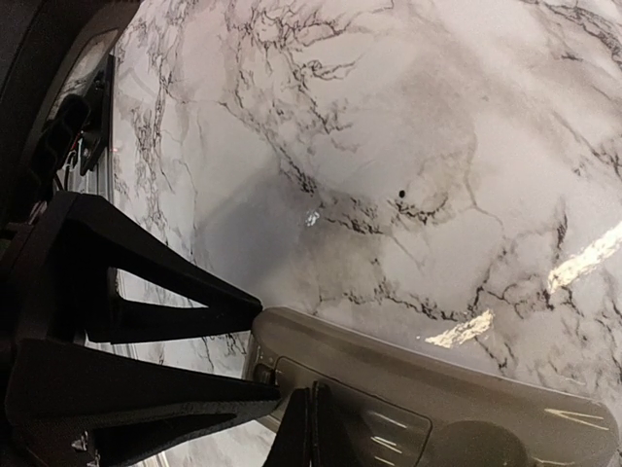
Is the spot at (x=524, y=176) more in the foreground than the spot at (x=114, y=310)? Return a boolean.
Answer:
true
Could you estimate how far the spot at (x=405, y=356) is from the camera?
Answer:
Roughly 3.6 inches from the viewpoint.
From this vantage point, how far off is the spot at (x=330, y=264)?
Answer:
The spot at (x=330, y=264) sits about 5.1 inches away.
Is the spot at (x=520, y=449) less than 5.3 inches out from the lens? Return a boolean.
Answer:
true
